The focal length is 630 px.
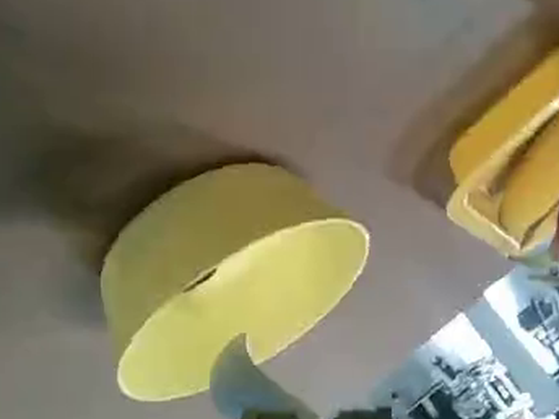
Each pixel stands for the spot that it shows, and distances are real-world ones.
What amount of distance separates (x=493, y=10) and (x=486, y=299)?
83.44 inches

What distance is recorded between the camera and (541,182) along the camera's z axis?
0.404 m

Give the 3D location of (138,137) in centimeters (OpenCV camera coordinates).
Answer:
(-4.7, -2.4, 22.2)

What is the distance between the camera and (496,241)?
0.448m

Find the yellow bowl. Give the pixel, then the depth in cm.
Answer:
(239,276), 32.2 cm

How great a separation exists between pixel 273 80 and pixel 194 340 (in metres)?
0.137

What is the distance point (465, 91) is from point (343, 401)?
51.6cm

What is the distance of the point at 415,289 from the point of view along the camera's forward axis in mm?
552

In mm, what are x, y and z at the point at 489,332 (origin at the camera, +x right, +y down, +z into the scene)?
(778, 454, 2233)

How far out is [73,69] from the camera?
18.8cm

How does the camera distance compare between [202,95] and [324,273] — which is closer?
[202,95]

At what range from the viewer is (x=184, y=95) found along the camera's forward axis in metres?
0.218

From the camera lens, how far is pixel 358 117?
286 mm

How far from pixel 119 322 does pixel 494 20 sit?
0.209 metres

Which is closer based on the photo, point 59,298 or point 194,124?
point 194,124

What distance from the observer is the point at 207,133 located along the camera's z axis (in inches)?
9.41

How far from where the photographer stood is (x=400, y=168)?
0.347m

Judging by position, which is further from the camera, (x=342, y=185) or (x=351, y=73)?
(x=342, y=185)

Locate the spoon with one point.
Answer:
(249, 372)
